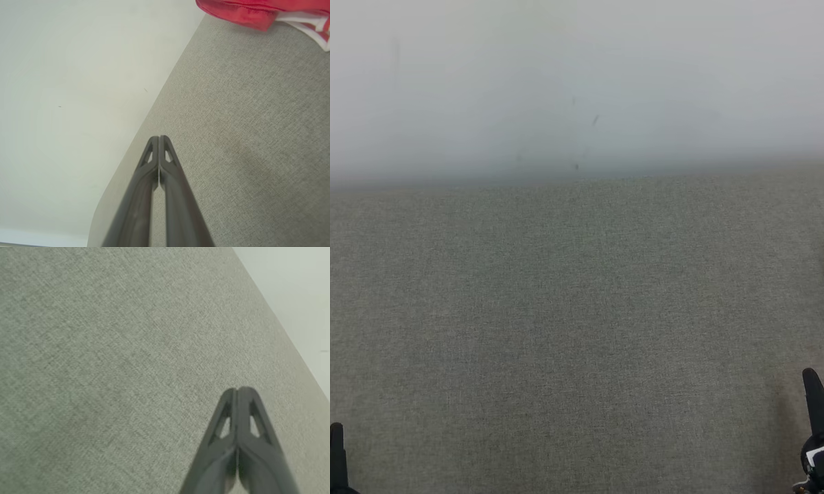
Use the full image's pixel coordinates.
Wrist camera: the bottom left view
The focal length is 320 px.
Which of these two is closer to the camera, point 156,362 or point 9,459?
point 9,459

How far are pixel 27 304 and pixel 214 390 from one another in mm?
149

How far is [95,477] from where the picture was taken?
16.8cm

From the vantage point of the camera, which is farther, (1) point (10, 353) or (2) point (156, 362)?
(2) point (156, 362)

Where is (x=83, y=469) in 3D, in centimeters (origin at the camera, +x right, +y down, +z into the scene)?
(-3.9, 5.0, 16.6)

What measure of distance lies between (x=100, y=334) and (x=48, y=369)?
0.142 feet

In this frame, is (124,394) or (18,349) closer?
(18,349)

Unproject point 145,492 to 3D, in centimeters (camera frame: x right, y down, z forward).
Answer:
(-1.1, 7.0, 18.3)

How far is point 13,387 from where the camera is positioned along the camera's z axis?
161 mm

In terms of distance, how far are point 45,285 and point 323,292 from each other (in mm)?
524

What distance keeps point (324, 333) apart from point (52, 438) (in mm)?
581

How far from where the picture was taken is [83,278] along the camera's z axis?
21.9 centimetres

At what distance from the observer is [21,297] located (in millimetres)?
183

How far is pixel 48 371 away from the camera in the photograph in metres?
0.17

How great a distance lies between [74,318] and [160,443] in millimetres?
92

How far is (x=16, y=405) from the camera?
0.520ft

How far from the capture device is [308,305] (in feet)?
1.90

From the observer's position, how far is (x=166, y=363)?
0.24 meters

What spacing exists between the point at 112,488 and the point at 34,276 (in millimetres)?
124

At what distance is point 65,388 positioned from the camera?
0.18m

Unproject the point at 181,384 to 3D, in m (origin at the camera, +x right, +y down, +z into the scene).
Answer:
(0.014, 0.011, 0.241)
